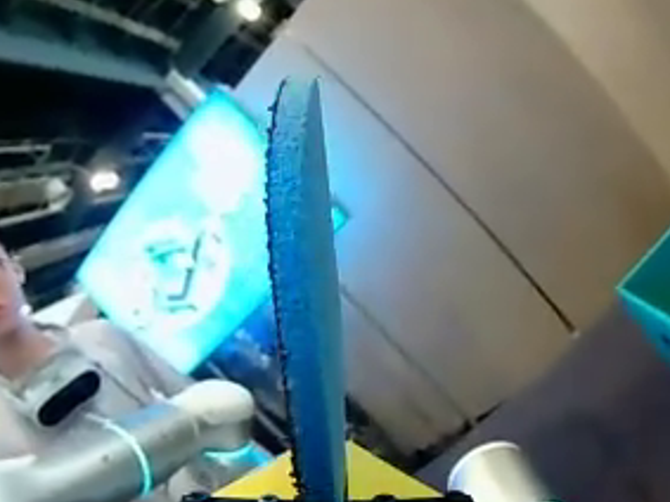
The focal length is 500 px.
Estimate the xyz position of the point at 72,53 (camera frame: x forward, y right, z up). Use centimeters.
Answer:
(512.8, -317.9, 242.5)

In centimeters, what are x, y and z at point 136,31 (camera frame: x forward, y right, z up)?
(597.2, -270.0, 300.7)

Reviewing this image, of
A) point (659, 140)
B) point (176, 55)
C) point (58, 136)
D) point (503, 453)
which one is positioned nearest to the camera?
point (503, 453)

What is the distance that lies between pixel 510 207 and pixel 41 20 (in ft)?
18.399

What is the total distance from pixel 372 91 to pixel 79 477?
1617mm

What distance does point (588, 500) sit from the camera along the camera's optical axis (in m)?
0.506

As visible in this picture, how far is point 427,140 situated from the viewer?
5.821 feet

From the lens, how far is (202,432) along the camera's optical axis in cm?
62.9

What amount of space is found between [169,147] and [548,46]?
132.7 centimetres

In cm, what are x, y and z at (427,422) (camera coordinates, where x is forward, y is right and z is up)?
(221.6, 43.4, -80.2)

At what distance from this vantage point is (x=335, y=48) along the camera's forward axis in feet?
5.725

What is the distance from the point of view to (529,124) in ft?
5.133

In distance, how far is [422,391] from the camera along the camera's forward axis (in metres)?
2.170

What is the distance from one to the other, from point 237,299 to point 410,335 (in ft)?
2.508

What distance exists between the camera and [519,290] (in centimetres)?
189.7

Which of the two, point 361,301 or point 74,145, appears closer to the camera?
point 361,301

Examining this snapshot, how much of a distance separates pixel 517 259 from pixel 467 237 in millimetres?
216

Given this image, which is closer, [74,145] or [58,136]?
[58,136]

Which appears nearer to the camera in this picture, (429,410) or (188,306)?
(188,306)

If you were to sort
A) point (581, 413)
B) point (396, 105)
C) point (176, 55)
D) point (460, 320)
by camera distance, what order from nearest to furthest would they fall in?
1. point (581, 413)
2. point (396, 105)
3. point (460, 320)
4. point (176, 55)

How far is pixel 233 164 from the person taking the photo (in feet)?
5.435

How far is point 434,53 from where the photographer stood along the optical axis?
1592 mm

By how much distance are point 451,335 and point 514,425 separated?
127.9 cm
